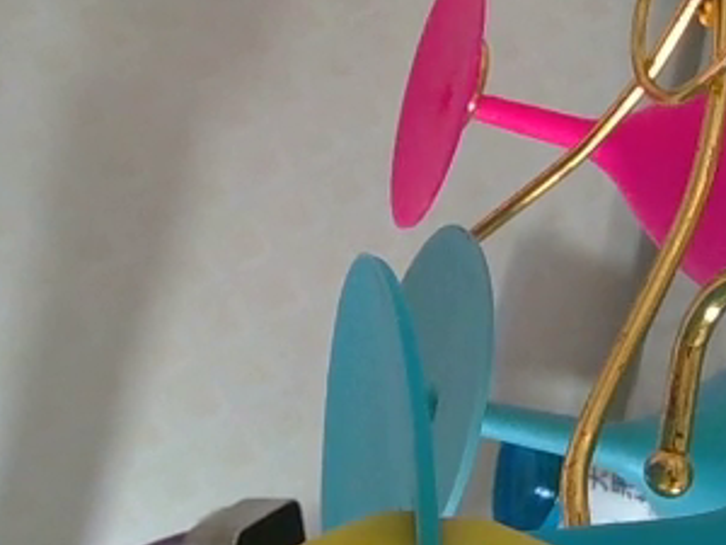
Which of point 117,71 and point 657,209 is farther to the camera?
point 117,71

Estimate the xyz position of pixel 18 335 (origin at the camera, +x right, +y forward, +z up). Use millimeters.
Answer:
(-264, 755, -47)

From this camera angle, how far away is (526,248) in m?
0.861

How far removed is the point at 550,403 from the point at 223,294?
0.309 m

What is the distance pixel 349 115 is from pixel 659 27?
1.074 feet

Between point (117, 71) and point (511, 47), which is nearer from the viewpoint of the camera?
point (117, 71)

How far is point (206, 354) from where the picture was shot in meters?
0.791

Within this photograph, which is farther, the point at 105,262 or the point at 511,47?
the point at 511,47

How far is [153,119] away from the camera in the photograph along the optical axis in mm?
782

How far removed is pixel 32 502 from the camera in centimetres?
75.8

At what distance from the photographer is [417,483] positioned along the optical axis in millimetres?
91

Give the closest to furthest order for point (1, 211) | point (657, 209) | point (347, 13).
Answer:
point (657, 209), point (1, 211), point (347, 13)

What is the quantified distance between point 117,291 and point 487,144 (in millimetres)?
344

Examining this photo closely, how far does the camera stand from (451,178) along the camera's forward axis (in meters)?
0.845

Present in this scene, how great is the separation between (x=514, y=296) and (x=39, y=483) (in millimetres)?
420

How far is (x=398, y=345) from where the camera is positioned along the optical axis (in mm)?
108

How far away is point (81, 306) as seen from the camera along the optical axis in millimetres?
767

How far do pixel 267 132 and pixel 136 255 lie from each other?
14.8 cm

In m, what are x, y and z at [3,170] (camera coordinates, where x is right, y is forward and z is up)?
(-0.278, 0.753, 0.080)

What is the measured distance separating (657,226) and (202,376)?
563 mm

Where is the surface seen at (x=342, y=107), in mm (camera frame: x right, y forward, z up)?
(-17, 821, 143)

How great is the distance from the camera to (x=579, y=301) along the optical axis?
873 mm

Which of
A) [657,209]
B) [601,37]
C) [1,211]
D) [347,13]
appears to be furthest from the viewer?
[601,37]
